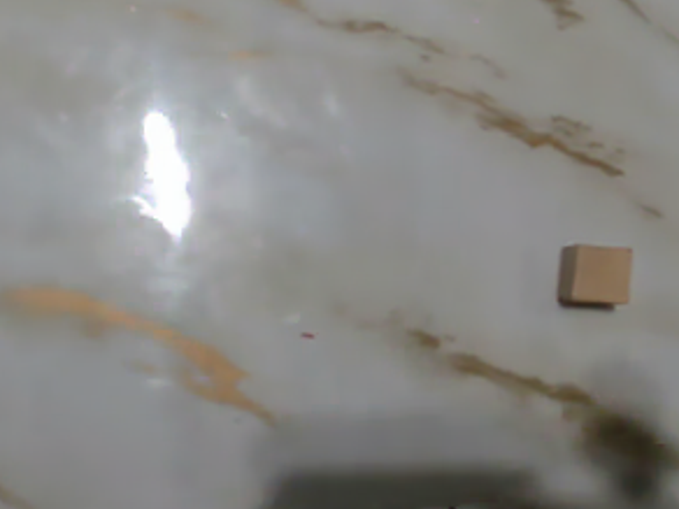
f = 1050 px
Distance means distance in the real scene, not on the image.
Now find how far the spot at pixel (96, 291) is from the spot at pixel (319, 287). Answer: ~8.1 centimeters.
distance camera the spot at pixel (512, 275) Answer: ~39.5 centimeters.
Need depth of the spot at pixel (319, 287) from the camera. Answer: ~38.6 centimeters.
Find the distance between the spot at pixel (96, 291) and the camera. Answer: ~37.7 centimeters.
